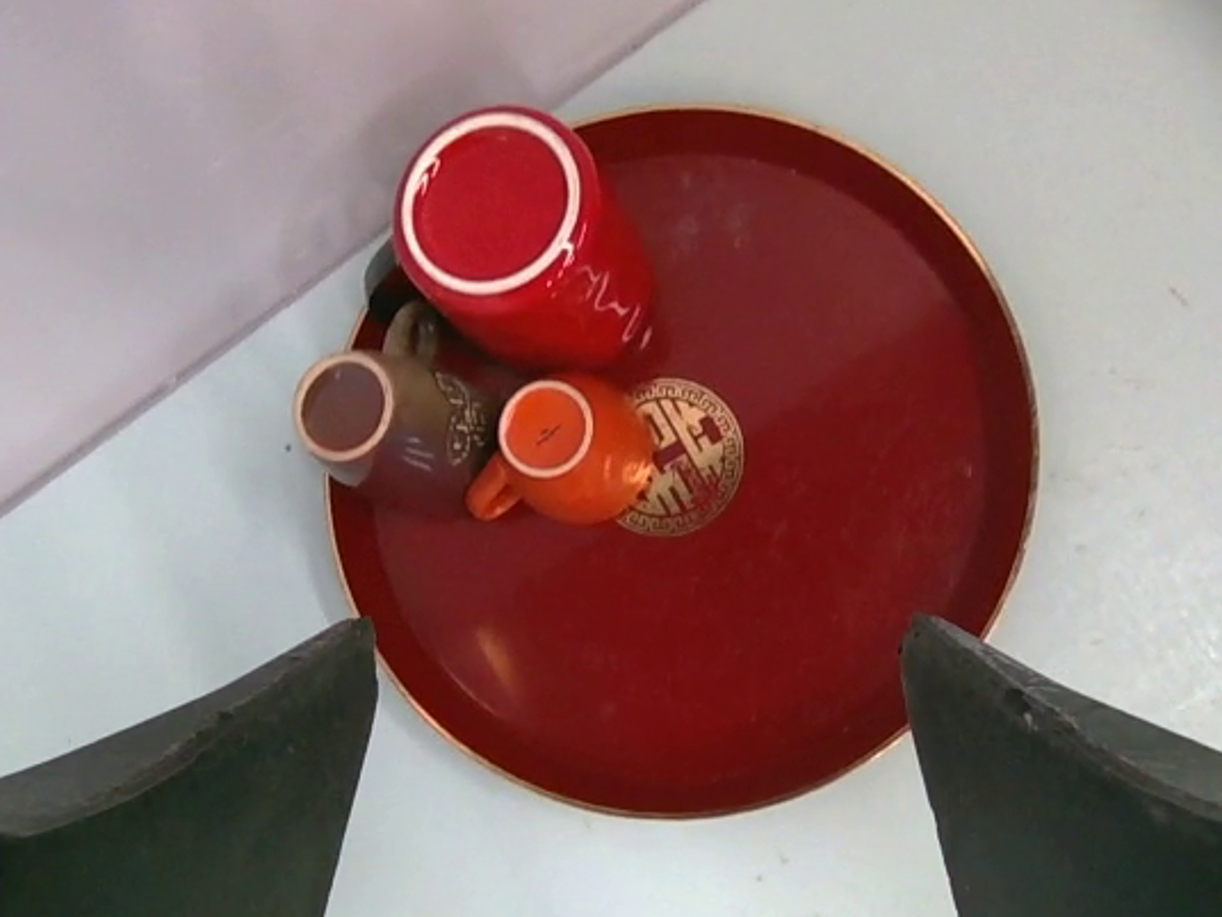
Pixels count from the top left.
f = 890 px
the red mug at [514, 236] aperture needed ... 3 inches
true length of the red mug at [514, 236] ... 4 inches
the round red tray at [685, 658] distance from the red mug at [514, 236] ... 7 inches
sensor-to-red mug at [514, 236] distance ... 13 inches
